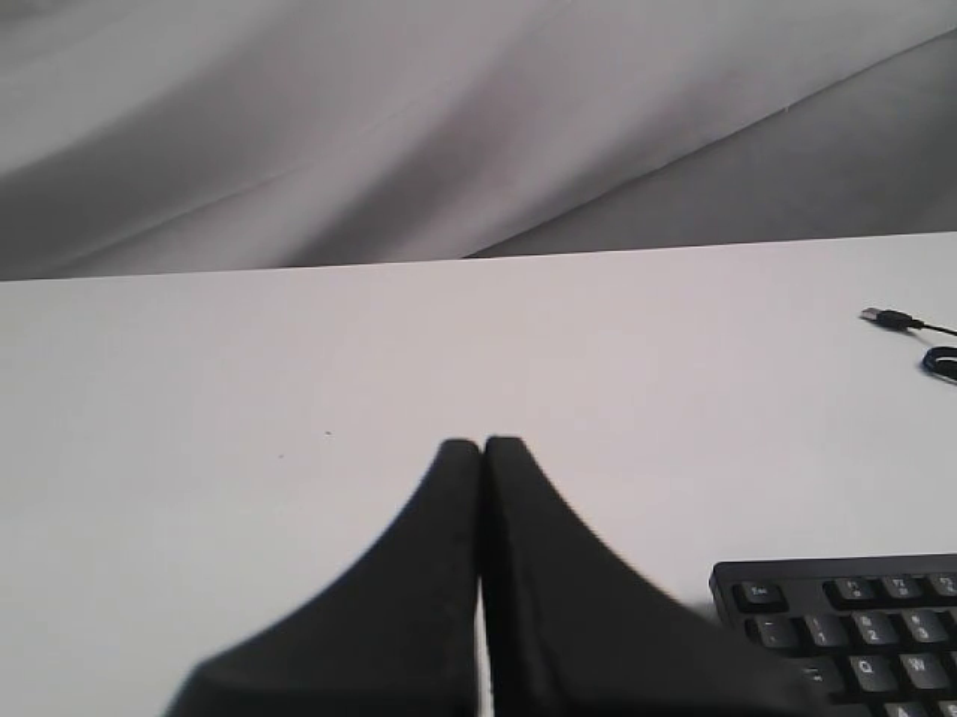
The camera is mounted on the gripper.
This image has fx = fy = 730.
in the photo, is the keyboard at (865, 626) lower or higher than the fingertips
lower

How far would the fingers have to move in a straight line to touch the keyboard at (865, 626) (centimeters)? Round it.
~23 cm

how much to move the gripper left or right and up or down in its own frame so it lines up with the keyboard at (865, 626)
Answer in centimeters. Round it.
right by 14 cm; down by 13 cm

